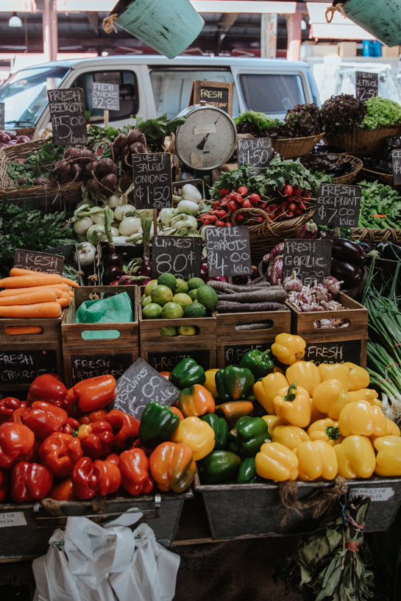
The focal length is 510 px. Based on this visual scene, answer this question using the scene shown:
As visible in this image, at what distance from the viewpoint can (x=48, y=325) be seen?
209 cm

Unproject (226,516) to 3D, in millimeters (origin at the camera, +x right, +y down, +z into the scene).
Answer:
(84, 726, 1786)

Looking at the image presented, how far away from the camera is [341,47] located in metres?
13.4

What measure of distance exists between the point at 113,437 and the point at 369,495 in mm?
896

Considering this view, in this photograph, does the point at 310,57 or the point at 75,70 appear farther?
the point at 310,57

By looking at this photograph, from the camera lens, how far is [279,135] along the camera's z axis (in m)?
3.87

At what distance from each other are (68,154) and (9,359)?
5.74 ft

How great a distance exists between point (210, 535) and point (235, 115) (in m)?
5.93

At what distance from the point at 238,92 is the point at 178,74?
32.0 inches

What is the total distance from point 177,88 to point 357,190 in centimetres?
426

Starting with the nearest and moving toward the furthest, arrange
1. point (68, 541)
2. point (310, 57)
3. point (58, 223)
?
point (68, 541) < point (58, 223) < point (310, 57)

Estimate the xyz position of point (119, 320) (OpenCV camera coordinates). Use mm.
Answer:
(-346, 82, 2164)

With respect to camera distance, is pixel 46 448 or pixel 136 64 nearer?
pixel 46 448

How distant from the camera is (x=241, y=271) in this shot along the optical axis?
246 centimetres

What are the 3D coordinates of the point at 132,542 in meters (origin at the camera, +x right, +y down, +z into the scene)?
(-0.22, 0.76, 1.65)

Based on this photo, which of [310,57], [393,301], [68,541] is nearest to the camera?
[68,541]

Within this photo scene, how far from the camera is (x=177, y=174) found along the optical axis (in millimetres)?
3618

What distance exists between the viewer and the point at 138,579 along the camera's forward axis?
167 centimetres

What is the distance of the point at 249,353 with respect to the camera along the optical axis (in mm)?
2086

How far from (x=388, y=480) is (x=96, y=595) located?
1.01 m

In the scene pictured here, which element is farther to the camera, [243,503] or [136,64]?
[136,64]

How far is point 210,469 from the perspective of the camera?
178 cm

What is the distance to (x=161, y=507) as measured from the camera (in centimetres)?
169
